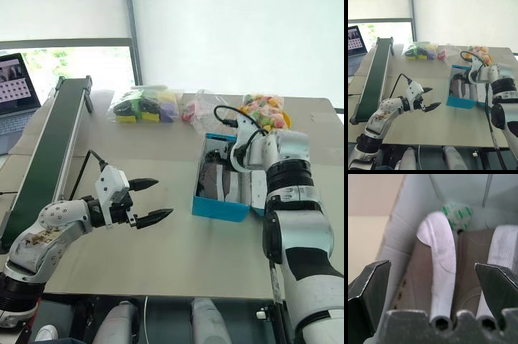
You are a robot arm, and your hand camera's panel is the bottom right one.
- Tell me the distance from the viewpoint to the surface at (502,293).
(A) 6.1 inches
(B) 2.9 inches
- B
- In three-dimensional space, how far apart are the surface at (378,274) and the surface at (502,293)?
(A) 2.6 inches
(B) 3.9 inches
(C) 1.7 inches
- A
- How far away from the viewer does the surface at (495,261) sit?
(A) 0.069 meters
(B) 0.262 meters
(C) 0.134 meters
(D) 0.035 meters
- C
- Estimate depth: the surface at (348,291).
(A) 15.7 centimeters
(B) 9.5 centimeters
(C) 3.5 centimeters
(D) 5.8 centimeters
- D
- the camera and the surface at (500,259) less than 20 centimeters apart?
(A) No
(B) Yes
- B
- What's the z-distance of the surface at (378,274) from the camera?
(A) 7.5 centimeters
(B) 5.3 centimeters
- A
